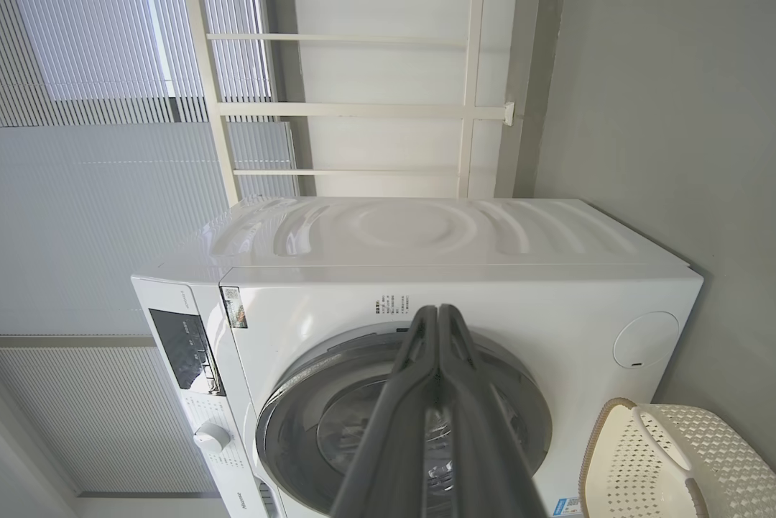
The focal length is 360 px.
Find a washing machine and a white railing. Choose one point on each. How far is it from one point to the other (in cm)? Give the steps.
Washing machine: pixel (282, 299), depth ~ 44.9 cm
White railing: pixel (467, 112), depth ~ 108.9 cm
Offset across the image ~ 58.8 cm
Depth offset = 108.9 - 44.9 = 64.0 cm
Distance = sqrt(offset across the image**2 + depth offset**2) = sqrt(58.8**2 + 64.0**2) = 86.9 cm
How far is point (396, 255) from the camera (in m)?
0.505
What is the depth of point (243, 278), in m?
0.453
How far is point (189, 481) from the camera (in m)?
1.828
